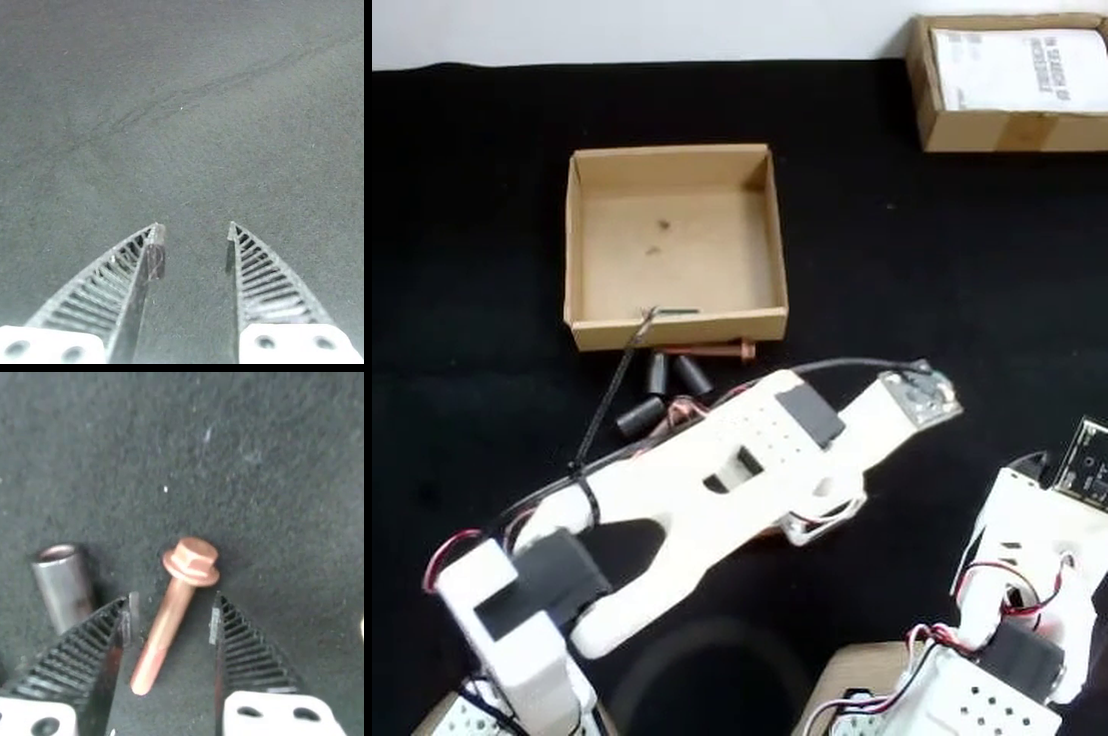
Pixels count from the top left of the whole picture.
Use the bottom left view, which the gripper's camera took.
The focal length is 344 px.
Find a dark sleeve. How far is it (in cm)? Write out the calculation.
Pixel: (64, 587)
Edges: (42, 595), (95, 575)
Size in the image = √((95 - 42)² + (595 - 575)²) = 57 px
Real size ≈ 2.0 cm
Depth = focal length · real size / size in the image = 344 · 2.0 / 57 = 12.1 cm
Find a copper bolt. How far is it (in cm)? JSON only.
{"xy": [174, 622], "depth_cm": 13.2}
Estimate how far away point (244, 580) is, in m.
0.131
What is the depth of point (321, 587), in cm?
13.3
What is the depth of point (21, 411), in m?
0.105
